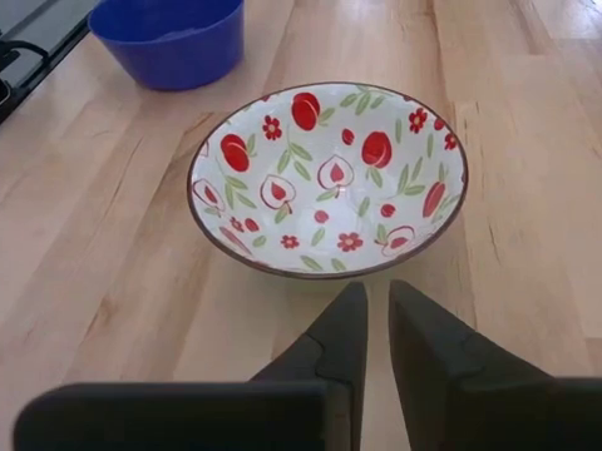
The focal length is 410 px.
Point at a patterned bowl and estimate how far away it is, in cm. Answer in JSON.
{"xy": [329, 171], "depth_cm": 22.8}
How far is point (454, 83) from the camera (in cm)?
30.6
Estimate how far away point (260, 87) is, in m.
0.317
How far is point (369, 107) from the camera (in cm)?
21.1
